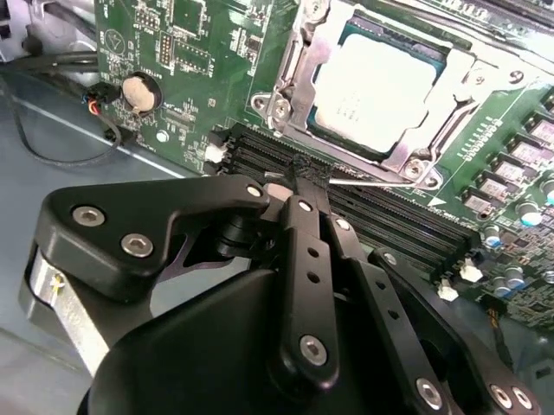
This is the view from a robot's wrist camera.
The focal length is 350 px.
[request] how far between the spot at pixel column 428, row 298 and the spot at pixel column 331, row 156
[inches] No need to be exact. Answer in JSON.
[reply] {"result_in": 4}
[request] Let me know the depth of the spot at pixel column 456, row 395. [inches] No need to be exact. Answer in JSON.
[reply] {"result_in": 3}
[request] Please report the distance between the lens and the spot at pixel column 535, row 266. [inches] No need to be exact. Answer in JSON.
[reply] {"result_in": 7}
